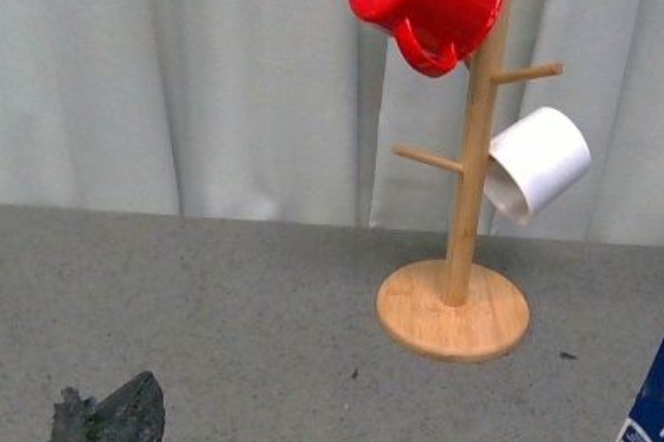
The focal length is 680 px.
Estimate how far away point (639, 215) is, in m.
0.69
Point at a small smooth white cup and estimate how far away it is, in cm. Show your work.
Location: (540, 156)
Edges: (489, 198), (575, 125)
Apparent size = sqrt((575 - 489)^2 + (198 - 125)^2) = 113 px
True size: about 8.7 cm
Distance from the camera = focal length * true size / apparent size = 680 * 8.7 / 113 = 52.4 cm
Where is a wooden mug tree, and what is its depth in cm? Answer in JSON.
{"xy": [450, 307], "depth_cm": 56.9}
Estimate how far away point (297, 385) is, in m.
0.50
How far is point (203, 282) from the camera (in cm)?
59.9
